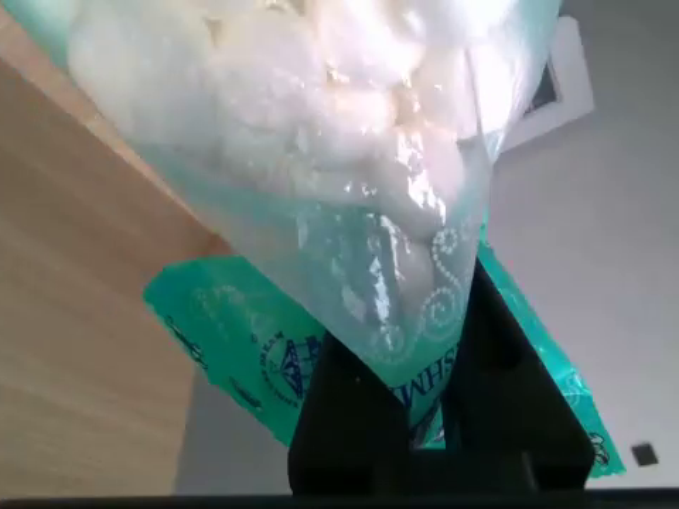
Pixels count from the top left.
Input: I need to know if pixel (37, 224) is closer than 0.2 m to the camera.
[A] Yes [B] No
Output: [B]
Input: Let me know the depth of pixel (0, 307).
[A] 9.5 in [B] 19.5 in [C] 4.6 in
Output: [B]
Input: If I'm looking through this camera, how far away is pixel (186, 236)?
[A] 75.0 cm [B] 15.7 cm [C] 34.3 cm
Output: [A]
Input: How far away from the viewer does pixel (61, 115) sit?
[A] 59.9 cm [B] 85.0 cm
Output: [A]
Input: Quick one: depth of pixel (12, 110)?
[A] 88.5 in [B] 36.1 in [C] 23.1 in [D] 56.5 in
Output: [C]
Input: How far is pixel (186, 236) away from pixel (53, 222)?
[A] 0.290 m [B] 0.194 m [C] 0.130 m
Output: [B]
